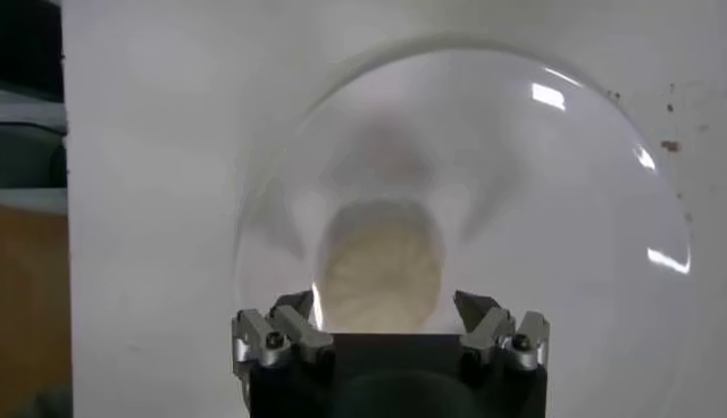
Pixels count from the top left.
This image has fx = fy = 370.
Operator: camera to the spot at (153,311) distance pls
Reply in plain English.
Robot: 0.259 m from the camera.
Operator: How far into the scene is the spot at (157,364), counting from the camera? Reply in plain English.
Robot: Around 0.259 m.
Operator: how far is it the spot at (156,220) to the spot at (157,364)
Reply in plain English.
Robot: roughly 0.100 m
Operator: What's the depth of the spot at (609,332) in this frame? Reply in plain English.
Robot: It's 0.273 m away.
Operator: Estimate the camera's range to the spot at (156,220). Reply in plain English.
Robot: Maybe 0.258 m.
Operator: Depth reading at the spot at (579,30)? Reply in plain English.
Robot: It's 0.276 m away.
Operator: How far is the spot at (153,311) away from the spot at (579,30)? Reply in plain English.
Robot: approx 0.372 m
